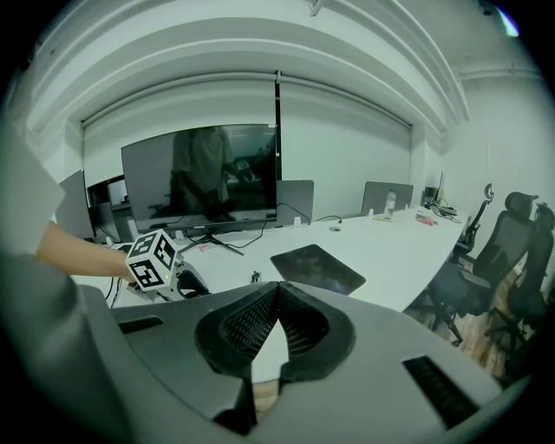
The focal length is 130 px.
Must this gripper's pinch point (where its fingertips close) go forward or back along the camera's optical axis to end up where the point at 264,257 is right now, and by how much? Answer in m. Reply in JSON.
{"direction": "forward", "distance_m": 0.360}

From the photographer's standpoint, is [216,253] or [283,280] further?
[216,253]

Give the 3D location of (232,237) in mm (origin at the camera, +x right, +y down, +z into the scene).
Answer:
(-220, 87, 618)

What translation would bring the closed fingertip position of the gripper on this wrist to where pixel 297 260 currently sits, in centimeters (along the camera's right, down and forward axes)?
(7.7, 9.2, 33.9)

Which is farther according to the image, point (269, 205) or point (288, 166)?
point (288, 166)

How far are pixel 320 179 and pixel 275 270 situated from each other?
0.828 metres

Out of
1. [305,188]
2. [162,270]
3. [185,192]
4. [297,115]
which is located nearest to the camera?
[162,270]

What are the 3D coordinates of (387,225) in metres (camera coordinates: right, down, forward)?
(0.705, 0.037, 0.706)

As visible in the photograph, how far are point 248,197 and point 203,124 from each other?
2.266 ft

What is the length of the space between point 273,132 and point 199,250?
1.804 feet

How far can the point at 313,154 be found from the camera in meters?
0.912

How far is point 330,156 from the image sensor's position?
0.946 m

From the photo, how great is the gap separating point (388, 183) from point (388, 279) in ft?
2.831

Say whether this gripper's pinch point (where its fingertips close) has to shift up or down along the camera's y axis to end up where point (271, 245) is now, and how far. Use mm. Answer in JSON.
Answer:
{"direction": "down", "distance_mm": 59}

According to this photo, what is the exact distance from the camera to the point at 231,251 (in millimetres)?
508

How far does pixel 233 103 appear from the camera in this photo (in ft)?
2.244

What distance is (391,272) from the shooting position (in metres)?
0.336

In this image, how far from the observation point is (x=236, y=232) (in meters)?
0.669

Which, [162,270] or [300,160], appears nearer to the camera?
[162,270]

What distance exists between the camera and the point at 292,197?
672mm

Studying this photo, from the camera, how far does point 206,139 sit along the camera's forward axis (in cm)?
37.6

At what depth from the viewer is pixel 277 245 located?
1.786 ft

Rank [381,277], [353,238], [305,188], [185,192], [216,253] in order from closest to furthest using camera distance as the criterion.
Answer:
1. [381,277]
2. [185,192]
3. [216,253]
4. [353,238]
5. [305,188]

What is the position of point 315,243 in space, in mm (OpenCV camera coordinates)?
(162, 104, 553)

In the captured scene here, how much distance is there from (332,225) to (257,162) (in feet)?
1.796

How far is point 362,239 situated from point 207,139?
0.761 metres

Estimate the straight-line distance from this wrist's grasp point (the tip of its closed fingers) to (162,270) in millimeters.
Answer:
205
